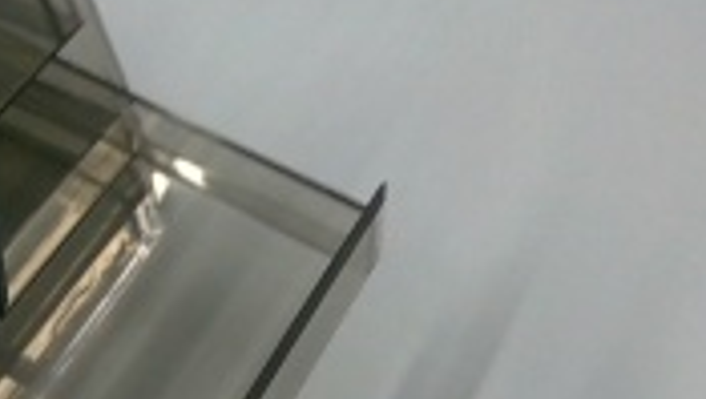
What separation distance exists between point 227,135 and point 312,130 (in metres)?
0.03

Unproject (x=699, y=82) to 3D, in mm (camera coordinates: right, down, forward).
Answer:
(106, -36, 265)

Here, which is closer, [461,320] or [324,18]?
[461,320]

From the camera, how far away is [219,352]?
0.745ft

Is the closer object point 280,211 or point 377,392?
point 377,392

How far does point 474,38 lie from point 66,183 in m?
0.14

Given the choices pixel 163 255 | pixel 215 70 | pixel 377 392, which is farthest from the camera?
pixel 215 70

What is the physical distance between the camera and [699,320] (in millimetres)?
224

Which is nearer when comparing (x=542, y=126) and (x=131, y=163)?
(x=131, y=163)

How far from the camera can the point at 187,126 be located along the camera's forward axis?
0.26m

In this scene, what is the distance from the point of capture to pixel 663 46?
0.897 feet

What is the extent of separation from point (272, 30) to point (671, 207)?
0.14 m

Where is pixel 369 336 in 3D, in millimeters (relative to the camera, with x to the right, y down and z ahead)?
(4, 35, 227)

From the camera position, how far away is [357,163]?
0.26m

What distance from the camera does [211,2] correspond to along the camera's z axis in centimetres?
29.5

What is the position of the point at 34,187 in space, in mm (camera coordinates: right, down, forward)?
(-72, -3, 198)

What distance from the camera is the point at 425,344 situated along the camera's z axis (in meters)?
0.23

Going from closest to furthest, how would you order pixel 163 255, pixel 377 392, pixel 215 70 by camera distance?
pixel 377 392 → pixel 163 255 → pixel 215 70

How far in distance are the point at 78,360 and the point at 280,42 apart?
0.388 ft

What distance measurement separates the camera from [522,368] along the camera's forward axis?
22.0cm

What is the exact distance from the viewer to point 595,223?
241mm

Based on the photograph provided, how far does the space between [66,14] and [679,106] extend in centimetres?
17.6

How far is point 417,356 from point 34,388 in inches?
3.85
